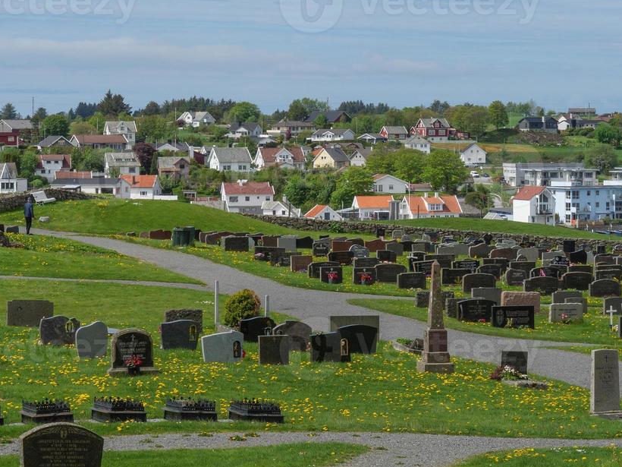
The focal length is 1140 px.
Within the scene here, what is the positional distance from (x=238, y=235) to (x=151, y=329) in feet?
72.7

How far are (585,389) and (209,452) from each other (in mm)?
9547

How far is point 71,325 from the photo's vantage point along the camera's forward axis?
82.6 feet

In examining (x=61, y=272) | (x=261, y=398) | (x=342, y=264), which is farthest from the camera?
(x=342, y=264)

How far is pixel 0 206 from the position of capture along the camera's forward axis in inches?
2181

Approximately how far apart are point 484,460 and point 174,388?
6603 millimetres

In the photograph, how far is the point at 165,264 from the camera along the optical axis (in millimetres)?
42011

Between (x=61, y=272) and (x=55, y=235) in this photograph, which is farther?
(x=55, y=235)

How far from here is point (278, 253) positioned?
44.3m

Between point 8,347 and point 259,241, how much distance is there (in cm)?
2648

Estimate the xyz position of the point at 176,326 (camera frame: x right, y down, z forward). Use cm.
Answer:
(-289, 200, 2458)

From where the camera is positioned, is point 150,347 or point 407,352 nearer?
point 150,347

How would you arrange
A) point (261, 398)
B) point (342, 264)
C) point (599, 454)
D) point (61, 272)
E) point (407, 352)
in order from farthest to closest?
point (342, 264) → point (61, 272) → point (407, 352) → point (261, 398) → point (599, 454)

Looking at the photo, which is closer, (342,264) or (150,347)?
(150,347)

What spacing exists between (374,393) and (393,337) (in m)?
7.52

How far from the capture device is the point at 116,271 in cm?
3825

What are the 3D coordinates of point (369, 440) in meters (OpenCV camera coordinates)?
(0.89, 3.18, 17.71)

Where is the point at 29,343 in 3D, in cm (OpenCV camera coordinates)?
(-601, 235, 2445)

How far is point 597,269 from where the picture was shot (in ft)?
146

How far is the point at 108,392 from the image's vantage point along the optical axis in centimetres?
2002

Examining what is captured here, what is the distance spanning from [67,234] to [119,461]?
120 ft

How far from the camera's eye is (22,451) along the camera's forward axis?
14.0m

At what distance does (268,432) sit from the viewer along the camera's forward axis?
1811 centimetres
